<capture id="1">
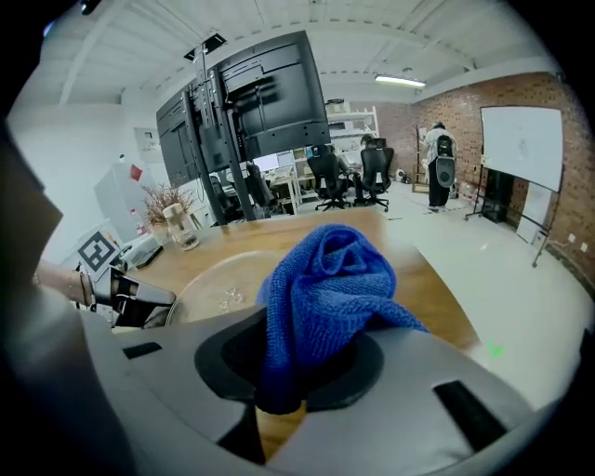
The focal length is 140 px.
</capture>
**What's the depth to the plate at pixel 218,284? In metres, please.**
0.246

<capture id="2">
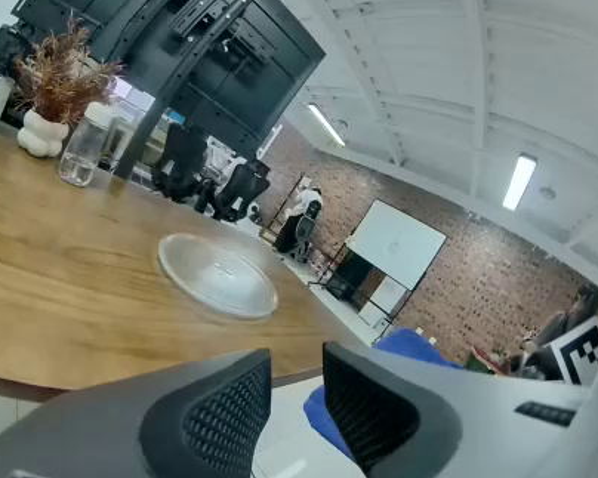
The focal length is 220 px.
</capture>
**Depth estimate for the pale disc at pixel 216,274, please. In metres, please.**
0.407

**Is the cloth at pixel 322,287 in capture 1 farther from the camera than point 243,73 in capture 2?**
No

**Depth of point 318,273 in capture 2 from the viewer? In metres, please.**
4.053

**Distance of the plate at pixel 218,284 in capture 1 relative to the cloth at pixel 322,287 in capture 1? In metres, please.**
0.236

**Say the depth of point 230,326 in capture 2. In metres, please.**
0.302

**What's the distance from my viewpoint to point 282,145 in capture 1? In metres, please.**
0.591

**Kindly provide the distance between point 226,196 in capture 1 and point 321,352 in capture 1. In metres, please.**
3.000

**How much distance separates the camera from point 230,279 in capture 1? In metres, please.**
0.252

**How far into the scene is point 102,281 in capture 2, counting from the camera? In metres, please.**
0.213

